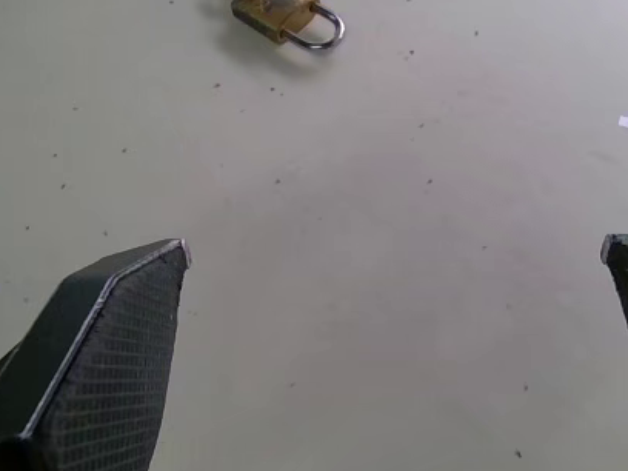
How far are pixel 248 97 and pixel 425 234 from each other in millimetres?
78

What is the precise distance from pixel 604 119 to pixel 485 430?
0.117 m

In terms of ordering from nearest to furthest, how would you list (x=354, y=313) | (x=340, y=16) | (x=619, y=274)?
(x=619, y=274)
(x=354, y=313)
(x=340, y=16)

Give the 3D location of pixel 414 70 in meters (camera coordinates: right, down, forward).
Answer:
(0.035, -0.058, 0.209)

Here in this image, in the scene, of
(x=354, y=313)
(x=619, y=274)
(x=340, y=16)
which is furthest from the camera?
(x=340, y=16)

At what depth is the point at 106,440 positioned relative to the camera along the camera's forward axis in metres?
0.070

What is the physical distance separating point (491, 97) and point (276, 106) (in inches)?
2.85

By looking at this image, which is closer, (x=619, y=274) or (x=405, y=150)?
(x=619, y=274)

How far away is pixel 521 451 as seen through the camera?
122 mm

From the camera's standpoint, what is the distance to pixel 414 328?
0.155m

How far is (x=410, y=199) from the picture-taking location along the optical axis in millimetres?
181

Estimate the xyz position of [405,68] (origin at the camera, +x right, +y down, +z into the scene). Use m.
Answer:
(0.032, -0.058, 0.210)

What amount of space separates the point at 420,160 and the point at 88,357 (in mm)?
140

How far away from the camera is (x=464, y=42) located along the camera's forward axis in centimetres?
21.3

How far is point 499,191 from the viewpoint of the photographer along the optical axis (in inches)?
7.14

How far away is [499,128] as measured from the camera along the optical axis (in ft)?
0.637

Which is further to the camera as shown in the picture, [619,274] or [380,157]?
[380,157]

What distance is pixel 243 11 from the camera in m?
0.218

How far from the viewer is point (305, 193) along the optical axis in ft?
0.602

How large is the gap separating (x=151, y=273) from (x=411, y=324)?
0.085m

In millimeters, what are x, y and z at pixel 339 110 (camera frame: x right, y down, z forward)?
(9, -42, 202)

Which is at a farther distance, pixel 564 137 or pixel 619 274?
pixel 564 137
